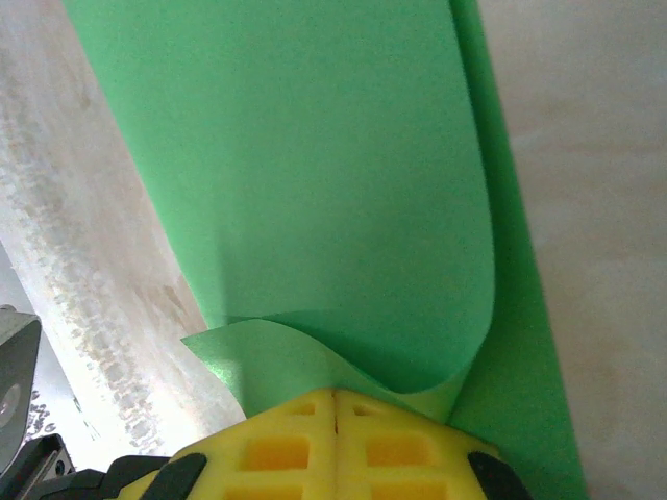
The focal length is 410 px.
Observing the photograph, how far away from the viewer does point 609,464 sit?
0.053 metres

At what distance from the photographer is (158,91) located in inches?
3.84

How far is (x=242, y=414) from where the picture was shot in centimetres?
14.2

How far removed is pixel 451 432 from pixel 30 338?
10.5 centimetres

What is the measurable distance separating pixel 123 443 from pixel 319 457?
435mm

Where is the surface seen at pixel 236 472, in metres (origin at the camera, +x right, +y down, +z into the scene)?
(-0.014, 0.032, 0.059)

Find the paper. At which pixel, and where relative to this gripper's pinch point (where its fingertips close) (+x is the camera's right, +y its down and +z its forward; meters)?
(334, 177), offset (-0.001, -0.048, -0.025)

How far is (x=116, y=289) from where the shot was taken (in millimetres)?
196

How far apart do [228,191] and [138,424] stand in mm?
283

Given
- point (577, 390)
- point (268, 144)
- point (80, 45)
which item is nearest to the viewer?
point (577, 390)

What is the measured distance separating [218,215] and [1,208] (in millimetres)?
401

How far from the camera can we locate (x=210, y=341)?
0.123 m

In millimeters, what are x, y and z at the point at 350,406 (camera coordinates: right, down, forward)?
(3, 30, 80)

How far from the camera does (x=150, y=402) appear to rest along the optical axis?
24.3 cm

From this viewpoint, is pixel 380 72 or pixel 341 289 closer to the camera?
pixel 380 72

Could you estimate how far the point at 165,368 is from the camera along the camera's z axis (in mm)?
188

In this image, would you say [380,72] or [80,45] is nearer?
[380,72]

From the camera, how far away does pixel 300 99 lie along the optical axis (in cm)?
6.7
